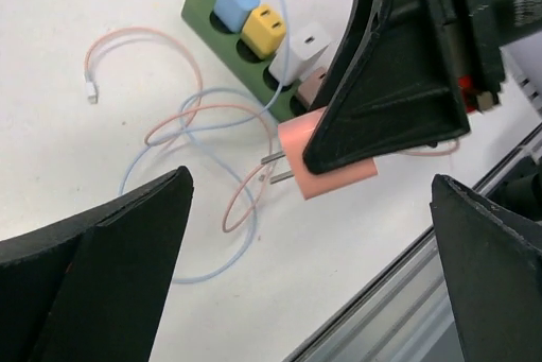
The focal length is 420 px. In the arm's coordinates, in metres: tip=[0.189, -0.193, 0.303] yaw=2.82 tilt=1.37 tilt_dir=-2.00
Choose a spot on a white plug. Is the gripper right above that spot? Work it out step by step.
White plug: pixel (309, 44)
Spot straight below the gripper: (182, 275)
Offset right in the image ≈ 0.078 m
Offset up in the image ≈ 0.228 m
Image right, in the arm's axes = (cos(yaw), sin(yaw)) = (cos(2.82), sin(2.82)) = (-0.949, 0.316)
Image up, in the arm's axes = (-sin(yaw), cos(yaw)) = (-0.316, -0.949)
Move = offset right × image right + offset up × image up = 0.078 × (-0.949, 0.316) + 0.228 × (-0.316, -0.949) = (-0.146, -0.192) m
Target = tip + move = (0.189, -0.193) + (-0.146, -0.192) = (0.043, -0.385) m
Length of the move = √((-0.146)² + (-0.192)²) = 0.241 m
Lined up (within 0.02 m)? 0.241 ≥ 0.02, so no
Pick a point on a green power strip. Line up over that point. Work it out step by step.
Green power strip: pixel (251, 71)
Spot straight below the gripper: (182, 275)
Offset right in the image ≈ 0.036 m
Offset up in the image ≈ 0.220 m
Image right, in the arm's axes = (cos(yaw), sin(yaw)) = (cos(2.82), sin(2.82)) = (-0.949, 0.316)
Image up, in the arm's axes = (-sin(yaw), cos(yaw)) = (-0.316, -0.949)
Move = offset right × image right + offset up × image up = 0.036 × (-0.949, 0.316) + 0.220 × (-0.316, -0.949) = (-0.104, -0.197) m
Target = tip + move = (0.189, -0.193) + (-0.104, -0.197) = (0.085, -0.390) m
Length of the move = √((-0.104)² + (-0.197)²) = 0.223 m
Lined up before moving (within 0.02 m)? 0.223 ≥ 0.02, so no
